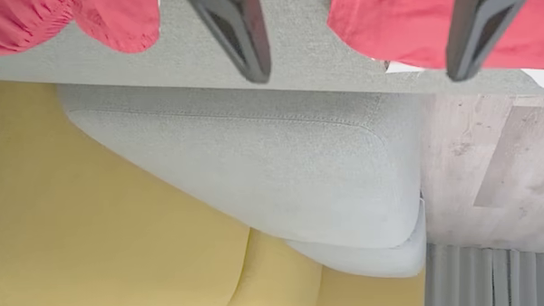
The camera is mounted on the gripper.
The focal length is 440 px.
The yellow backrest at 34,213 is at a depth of 85 cm.
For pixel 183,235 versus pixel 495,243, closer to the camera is pixel 183,235.
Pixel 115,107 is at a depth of 73 cm.
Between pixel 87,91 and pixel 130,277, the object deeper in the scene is pixel 130,277.
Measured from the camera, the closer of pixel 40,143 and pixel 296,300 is pixel 40,143.
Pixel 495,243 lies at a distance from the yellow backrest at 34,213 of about 296 cm.
